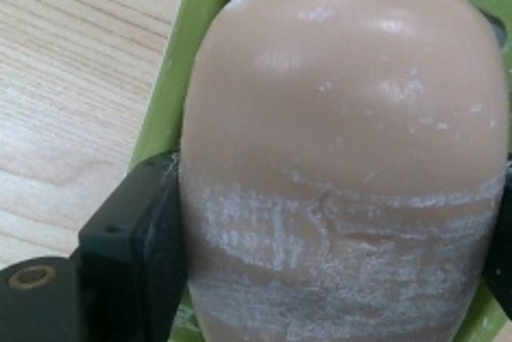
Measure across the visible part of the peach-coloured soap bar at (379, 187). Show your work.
Physical size ≈ 5.2 cm
Opposite edges: (181, 187), (502, 187)
Size in the image = 502 - 181 = 321 px
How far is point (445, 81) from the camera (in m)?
0.066
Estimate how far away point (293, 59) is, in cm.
6.4
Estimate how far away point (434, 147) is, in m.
0.067
